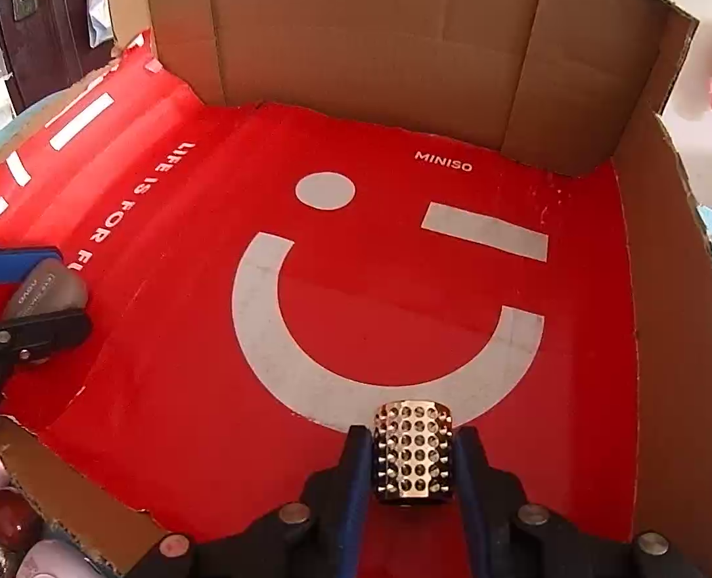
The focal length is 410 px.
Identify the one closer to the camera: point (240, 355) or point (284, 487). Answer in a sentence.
Comparing how far point (240, 355) and point (284, 487) are from the camera, the nearer is point (284, 487).
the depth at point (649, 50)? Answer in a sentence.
The estimated depth of point (649, 50) from the camera is 14.0 cm.
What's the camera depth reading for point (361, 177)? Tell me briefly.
The camera is separated from point (361, 177) by 22.2 cm.
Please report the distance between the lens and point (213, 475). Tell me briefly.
The image puts point (213, 475) at a depth of 12.3 cm.
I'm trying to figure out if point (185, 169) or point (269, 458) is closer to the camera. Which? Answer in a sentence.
In the depth comparison of point (185, 169) and point (269, 458), the closer one is point (269, 458).
